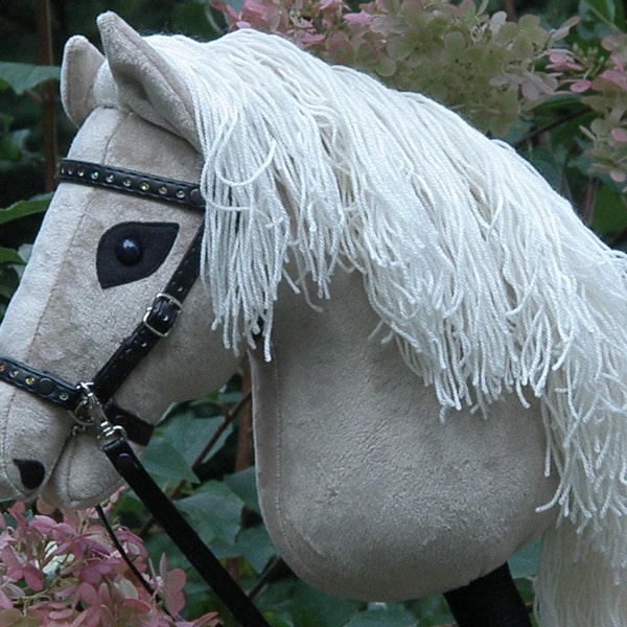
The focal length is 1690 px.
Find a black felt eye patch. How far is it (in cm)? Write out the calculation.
Position in the image: (133, 251)
Edge pixels: (97, 273), (178, 225)
Apparent size = sqrt((178 - 97)^2 + (273 - 225)^2) = 94 px
Physical size ≈ 6.0 cm
Depth = focal length * physical size / apparent size = 1690 * 6.0 / 94 = 107.9 cm
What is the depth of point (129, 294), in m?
1.079
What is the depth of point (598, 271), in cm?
111.5
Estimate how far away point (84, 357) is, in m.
1.078
